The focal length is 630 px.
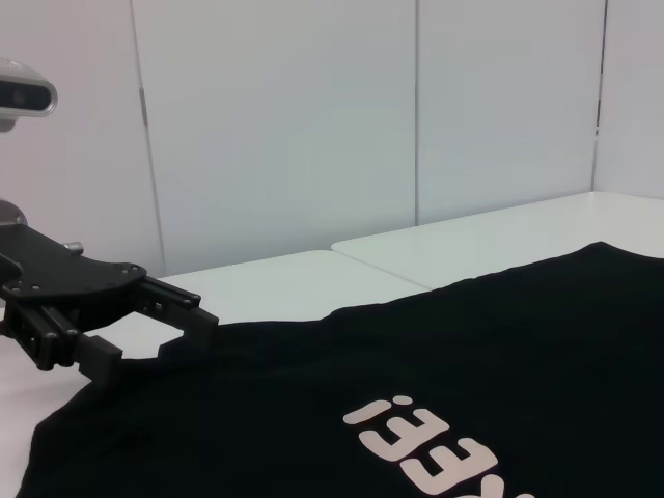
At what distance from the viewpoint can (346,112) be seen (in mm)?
902

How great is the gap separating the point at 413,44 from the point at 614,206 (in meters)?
0.436

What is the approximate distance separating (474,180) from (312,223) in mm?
297

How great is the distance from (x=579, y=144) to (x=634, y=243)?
348 millimetres

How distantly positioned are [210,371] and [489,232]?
1.775 ft

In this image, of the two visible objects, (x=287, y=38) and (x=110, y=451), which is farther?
(x=287, y=38)

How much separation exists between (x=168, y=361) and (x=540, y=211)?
2.369 feet

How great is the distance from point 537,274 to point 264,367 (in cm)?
36.4

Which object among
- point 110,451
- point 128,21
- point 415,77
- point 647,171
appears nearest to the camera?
point 110,451

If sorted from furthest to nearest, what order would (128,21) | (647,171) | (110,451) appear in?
(647,171), (128,21), (110,451)

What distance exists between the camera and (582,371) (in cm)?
48.8

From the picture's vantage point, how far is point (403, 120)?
94.7cm

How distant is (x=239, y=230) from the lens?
2.856 feet

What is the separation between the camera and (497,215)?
1028 millimetres

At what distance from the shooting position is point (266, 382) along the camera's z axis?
482mm

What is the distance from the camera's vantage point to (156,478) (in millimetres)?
371

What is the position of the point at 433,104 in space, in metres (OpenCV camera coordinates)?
(0.146, -0.224, 0.965)

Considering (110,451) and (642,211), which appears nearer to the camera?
(110,451)

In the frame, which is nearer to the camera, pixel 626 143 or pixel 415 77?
pixel 415 77

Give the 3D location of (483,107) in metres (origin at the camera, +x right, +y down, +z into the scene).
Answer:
(0.233, -0.229, 1.009)

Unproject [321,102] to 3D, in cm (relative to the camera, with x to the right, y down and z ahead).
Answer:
(-2.3, -20.8, 88.3)

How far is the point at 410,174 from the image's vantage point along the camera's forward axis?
97.6cm

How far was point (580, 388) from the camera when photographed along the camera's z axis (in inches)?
18.21
